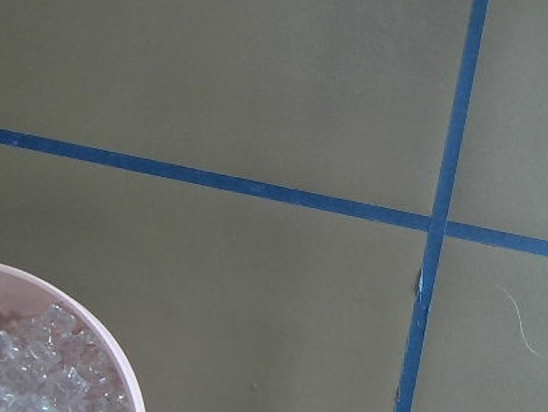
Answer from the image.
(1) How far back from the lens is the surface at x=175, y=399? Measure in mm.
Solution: 394 millimetres from the camera.
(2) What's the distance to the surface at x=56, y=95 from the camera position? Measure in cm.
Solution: Approximately 43.0 centimetres.
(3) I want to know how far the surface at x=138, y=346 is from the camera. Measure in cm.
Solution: Approximately 40.0 centimetres.
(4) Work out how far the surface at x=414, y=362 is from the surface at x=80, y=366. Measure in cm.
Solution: I get 20.4 centimetres.
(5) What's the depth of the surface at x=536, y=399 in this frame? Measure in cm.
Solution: Roughly 38.0 centimetres from the viewpoint.
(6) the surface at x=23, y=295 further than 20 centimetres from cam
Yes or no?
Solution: Yes.
